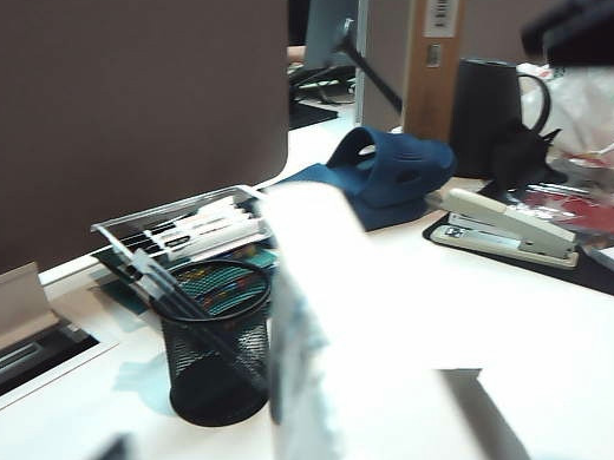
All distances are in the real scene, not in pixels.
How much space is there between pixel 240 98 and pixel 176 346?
0.42m

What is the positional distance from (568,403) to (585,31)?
13.38 inches

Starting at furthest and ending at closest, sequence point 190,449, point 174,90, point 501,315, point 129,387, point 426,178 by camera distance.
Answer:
point 426,178 → point 174,90 → point 501,315 → point 129,387 → point 190,449

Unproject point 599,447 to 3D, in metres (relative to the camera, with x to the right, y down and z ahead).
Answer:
(0.207, 0.155, 0.382)

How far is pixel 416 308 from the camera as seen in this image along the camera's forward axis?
542 millimetres

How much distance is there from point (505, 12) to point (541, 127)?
47.0cm

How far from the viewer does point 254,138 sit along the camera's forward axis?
0.76m

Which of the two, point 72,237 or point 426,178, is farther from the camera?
point 426,178

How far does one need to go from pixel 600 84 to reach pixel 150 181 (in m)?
0.67

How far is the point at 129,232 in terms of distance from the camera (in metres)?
0.55

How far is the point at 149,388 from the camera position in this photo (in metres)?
0.44

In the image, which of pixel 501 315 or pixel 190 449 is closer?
pixel 190 449

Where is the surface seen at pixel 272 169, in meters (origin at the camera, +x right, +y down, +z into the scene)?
(-0.053, -0.092, 0.814)

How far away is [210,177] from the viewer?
2.362 feet

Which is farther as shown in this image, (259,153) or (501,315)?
(259,153)

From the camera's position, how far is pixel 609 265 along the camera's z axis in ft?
1.95

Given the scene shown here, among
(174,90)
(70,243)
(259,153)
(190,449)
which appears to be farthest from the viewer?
(259,153)

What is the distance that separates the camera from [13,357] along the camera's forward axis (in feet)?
1.58

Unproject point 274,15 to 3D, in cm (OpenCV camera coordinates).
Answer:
(-4.4, -28.8, 72.7)

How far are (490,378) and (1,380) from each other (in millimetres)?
415

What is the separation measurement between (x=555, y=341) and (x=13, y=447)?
0.46 meters

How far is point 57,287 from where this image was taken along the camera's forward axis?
592 mm

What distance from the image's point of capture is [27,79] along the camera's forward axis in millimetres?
506
